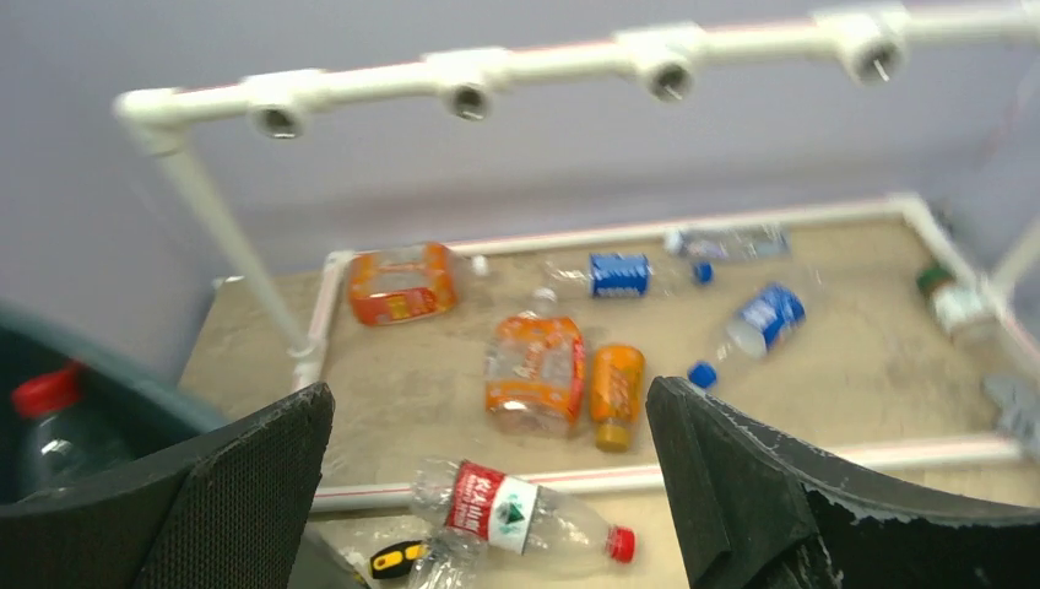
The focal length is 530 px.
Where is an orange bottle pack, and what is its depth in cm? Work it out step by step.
Location: (536, 350)
Endpoints: (488, 358), (584, 366)
Span in the image = sqrt((584 - 488)**2 + (366 - 358)**2) = 96 px
Actual span ~ 11.6 cm
Depth = focal length * actual span / span in the image = 530 * 11.6 / 96 = 64.0 cm
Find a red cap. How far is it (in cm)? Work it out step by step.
Location: (44, 393)
Endpoints: (42, 374), (58, 410)
Span in the image = sqrt((58 - 42)**2 + (410 - 374)**2) = 39 px
Actual span ~ 2.7 cm
Depth = focal length * actual span / span in the image = 530 * 2.7 / 39 = 36.7 cm
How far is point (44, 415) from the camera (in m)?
0.36
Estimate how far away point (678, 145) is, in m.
0.72
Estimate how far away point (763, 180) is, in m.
0.77
